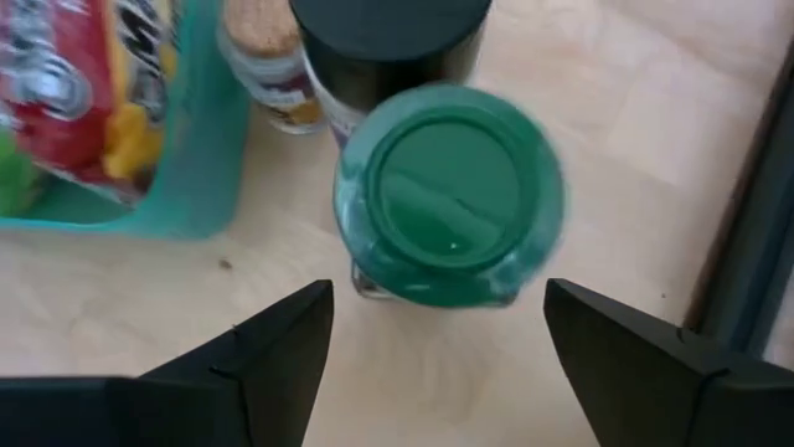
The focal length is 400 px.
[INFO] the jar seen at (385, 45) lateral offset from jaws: 1.4 cm to the left.
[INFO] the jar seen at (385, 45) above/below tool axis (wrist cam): 6.1 cm up.
